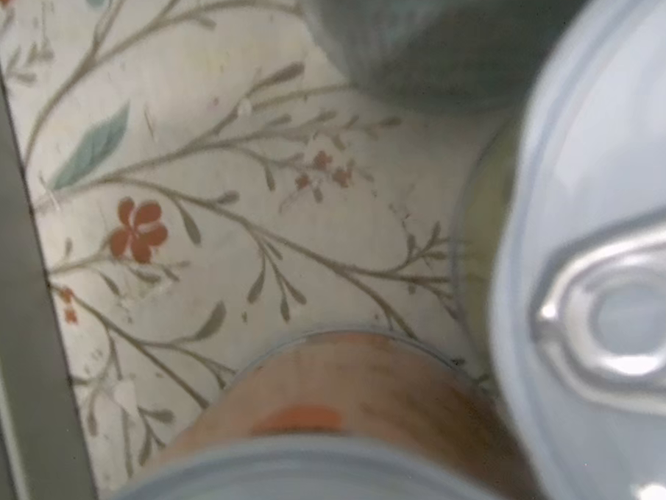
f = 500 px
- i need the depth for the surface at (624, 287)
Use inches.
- 1.8 in
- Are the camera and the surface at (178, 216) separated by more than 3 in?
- yes
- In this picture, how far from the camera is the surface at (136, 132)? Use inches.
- 4.8 in
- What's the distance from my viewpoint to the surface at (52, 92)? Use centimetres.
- 12.5 cm
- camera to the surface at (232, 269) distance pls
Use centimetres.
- 11.7 cm
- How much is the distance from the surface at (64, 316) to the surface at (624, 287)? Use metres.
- 0.125 m
